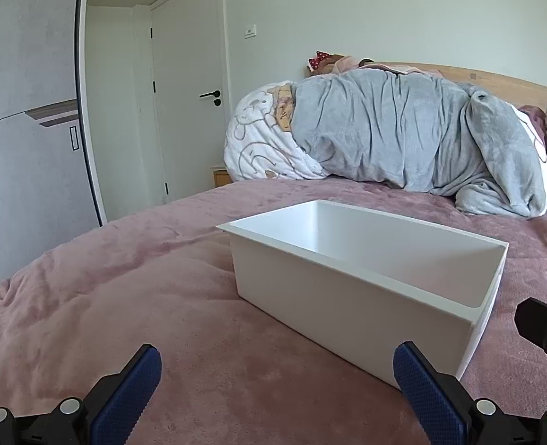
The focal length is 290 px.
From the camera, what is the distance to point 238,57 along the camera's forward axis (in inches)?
67.78

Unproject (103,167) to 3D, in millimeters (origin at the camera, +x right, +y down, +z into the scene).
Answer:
(-1343, -480, 2018)

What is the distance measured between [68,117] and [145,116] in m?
1.058

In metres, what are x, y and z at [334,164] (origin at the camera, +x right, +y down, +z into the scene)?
(0.196, -0.193, 0.929)

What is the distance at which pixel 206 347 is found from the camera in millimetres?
261

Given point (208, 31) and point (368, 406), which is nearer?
point (368, 406)

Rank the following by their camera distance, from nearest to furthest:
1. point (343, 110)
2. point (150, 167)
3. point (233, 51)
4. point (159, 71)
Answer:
1. point (343, 110)
2. point (233, 51)
3. point (159, 71)
4. point (150, 167)

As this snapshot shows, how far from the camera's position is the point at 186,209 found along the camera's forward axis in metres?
0.626

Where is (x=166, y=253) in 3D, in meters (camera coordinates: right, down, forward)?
(-0.181, 0.048, 0.467)

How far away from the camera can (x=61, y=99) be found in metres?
1.196

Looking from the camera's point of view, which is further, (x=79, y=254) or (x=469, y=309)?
(x=79, y=254)

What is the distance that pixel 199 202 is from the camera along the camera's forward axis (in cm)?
67.7

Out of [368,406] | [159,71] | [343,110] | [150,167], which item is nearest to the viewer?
[368,406]

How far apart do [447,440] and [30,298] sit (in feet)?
1.566

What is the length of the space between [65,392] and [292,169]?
874mm

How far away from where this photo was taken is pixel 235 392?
210 millimetres

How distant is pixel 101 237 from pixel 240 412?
1.395 ft

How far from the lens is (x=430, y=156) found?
776 mm

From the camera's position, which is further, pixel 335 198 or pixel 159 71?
pixel 159 71

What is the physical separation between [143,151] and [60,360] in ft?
7.988

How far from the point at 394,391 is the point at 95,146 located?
7.866 ft

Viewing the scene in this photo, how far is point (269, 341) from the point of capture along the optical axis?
0.896 feet

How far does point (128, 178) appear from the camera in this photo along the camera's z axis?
88.81 inches
